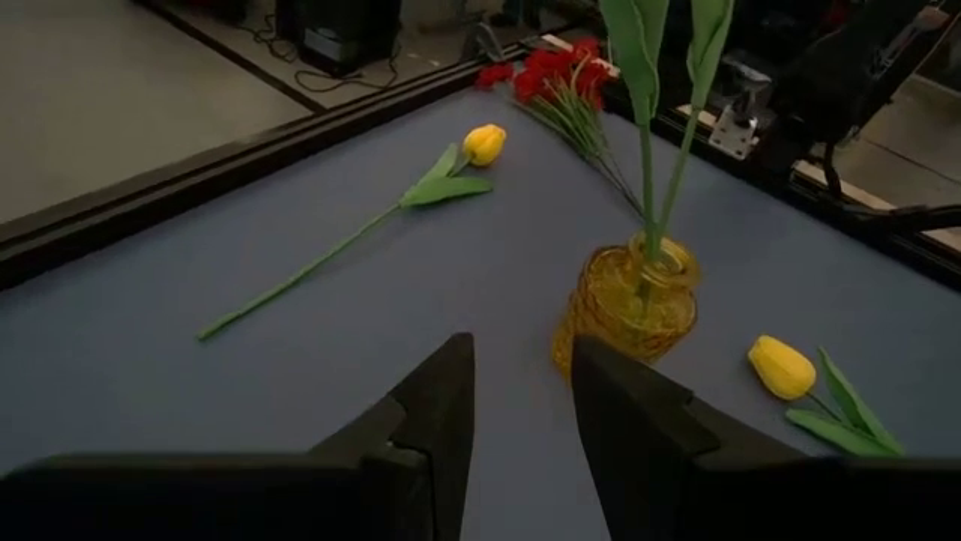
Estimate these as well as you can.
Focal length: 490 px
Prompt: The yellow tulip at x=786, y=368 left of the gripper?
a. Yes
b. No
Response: b.

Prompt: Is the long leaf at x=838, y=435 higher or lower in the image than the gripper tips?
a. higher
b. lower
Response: b.

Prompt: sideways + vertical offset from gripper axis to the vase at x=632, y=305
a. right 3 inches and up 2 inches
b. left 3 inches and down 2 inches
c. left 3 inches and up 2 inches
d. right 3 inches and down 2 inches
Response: d.

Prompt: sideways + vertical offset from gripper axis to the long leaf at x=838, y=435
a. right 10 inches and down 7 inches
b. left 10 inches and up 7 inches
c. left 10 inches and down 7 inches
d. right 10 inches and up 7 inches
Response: a.

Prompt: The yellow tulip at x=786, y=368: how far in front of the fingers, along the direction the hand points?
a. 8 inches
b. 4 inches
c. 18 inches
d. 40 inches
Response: a.

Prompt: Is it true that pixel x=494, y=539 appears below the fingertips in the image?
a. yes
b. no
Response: a.

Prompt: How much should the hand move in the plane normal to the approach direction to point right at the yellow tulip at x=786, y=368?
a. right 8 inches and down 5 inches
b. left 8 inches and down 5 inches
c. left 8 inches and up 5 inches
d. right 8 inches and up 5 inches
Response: a.

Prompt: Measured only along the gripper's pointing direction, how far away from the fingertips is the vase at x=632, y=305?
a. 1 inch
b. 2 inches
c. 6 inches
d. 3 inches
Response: c.

